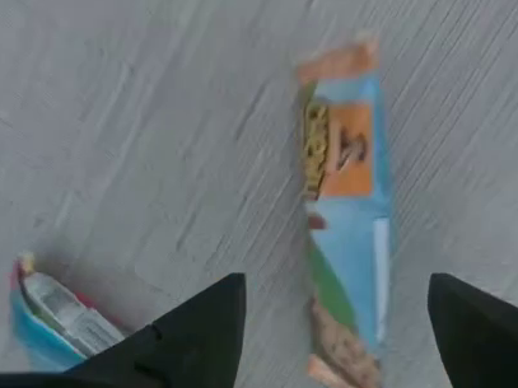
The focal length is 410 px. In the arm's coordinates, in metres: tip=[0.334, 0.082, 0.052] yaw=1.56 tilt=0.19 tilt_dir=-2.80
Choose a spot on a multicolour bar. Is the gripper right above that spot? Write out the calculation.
Multicolour bar: pixel (344, 274)
Spot straight below the gripper: (335, 240)
Offset right in the image ≈ 0.003 m
Offset up in the image ≈ -0.014 m
Image right, in the arm's axes = (cos(yaw), sin(yaw)) = (cos(1.56), sin(1.56)) = (0.011, 1.000)
Image up, in the arm's axes = (-sin(yaw), cos(yaw)) = (-1.000, 0.011)
Move = offset right · image right + offset up · image up = 0.003 · (0.011, 1.000) + (-0.014) · (-1.000, 0.011) = (0.014, 0.003) m
Goal = tip + move = (0.334, 0.082) + (0.014, 0.003) = (0.348, 0.085) m
Distance to move = √(0.014² + 0.003²) = 0.014 m
Lined up (within 0.02 m)? 0.014 < 0.02, so yes
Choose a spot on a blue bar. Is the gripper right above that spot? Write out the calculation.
Blue bar: pixel (63, 321)
Spot straight below the gripper: (335, 240)
Offset right in the image ≈ -0.123 m
Offset up in the image ≈ -0.042 m
Image right, in the arm's axes = (cos(yaw), sin(yaw)) = (cos(1.56), sin(1.56)) = (0.011, 1.000)
Image up, in the arm's axes = (-sin(yaw), cos(yaw)) = (-1.000, 0.011)
Move = offset right · image right + offset up · image up = -0.123 · (0.011, 1.000) + (-0.042) · (-1.000, 0.011) = (0.041, -0.123) m
Goal = tip + move = (0.334, 0.082) + (0.041, -0.123) = (0.375, -0.041) m
Distance to move = √(0.041² + (-0.123)²) = 0.130 m
Lined up (within 0.02 m)? 0.130 ≥ 0.02, so no
